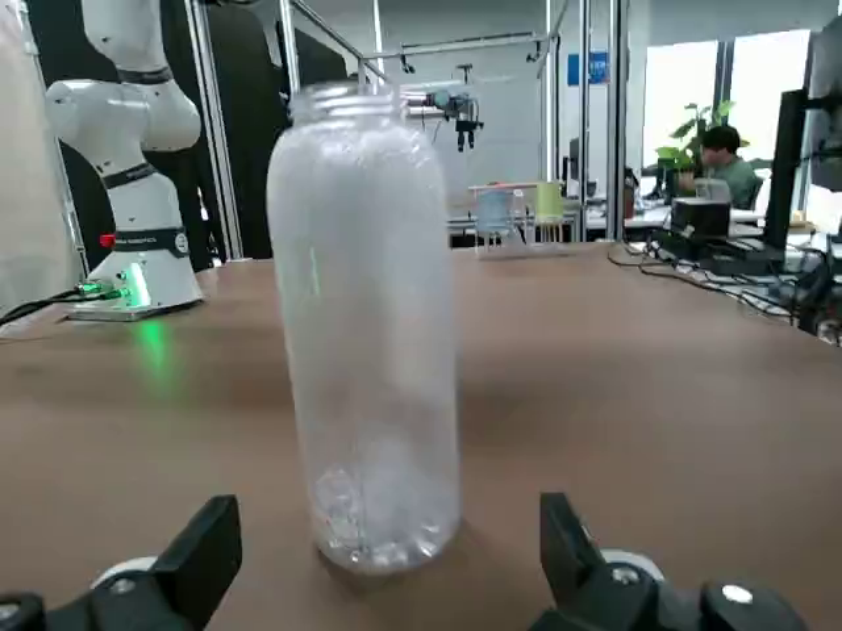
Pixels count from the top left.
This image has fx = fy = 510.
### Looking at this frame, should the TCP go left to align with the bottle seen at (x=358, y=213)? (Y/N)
Y

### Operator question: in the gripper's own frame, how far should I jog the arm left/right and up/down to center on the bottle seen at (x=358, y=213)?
left by 0.020 meters and up by 0.092 meters

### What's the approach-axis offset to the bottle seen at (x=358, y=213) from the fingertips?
0.079 meters

